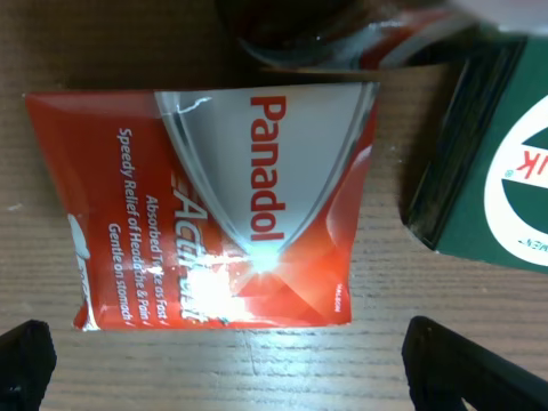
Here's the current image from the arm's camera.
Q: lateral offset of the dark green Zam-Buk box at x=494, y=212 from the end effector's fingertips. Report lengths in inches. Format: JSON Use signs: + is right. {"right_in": 3.2}
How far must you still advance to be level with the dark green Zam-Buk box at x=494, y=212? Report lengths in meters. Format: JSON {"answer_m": 0.024}
